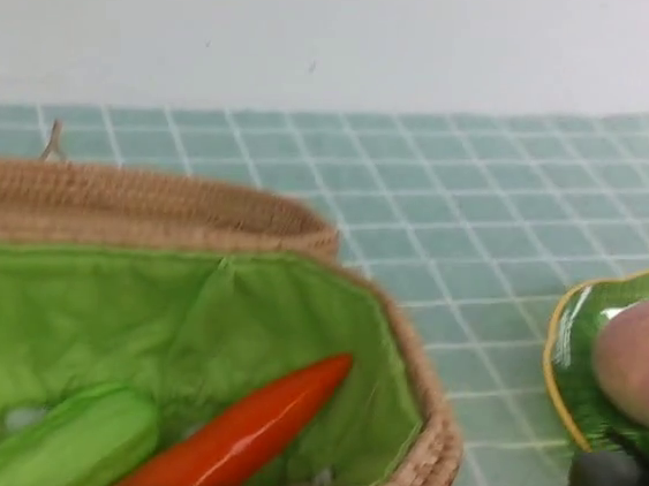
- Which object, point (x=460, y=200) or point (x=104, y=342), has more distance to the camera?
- point (x=460, y=200)
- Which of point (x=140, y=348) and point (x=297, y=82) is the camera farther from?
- point (x=297, y=82)
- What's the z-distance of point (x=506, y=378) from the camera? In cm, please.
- about 61.3 cm
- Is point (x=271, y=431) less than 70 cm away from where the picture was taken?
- yep
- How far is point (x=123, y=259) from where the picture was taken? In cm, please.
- about 43.6 cm
